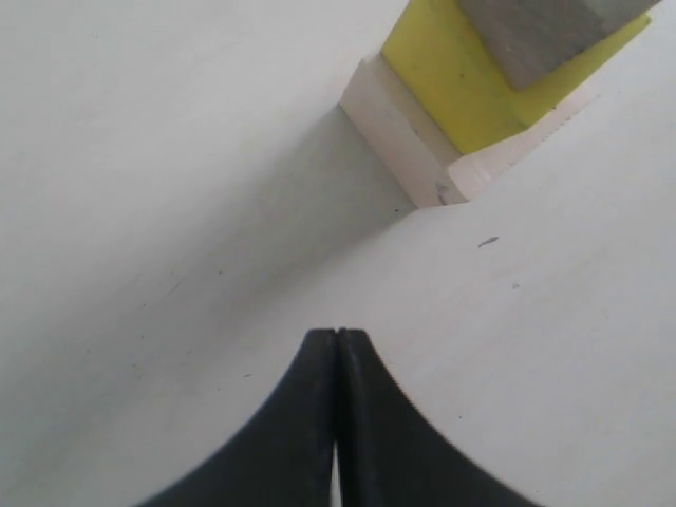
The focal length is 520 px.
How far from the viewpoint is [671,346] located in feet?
1.090

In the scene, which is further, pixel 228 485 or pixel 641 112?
pixel 641 112

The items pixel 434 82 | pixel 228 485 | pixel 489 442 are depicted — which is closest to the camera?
pixel 228 485

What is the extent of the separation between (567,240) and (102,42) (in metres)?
0.294

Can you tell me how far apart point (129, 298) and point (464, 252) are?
195mm

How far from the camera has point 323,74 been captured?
30.4 centimetres

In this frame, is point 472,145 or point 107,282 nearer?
point 472,145

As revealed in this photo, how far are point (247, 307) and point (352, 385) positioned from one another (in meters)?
0.215

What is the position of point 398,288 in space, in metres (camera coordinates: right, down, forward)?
(0.037, 0.035, 0.310)

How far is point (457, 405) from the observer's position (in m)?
0.315

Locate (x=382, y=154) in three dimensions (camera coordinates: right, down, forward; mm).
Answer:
(27, -43, 296)

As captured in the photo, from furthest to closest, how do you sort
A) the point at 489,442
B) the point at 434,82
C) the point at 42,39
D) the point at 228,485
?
the point at 489,442 → the point at 42,39 → the point at 434,82 → the point at 228,485

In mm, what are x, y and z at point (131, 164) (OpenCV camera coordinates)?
(-114, -37, 290)

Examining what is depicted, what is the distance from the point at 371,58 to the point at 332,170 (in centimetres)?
9.0

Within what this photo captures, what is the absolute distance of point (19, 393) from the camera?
0.928 feet

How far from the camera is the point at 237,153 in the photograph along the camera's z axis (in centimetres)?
29.8

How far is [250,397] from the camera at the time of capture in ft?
0.980

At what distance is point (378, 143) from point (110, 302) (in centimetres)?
17.2

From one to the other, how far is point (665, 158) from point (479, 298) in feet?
0.492

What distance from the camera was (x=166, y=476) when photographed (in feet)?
0.960

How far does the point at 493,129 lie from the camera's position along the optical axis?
0.626 ft

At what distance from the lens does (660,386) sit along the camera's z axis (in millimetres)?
331
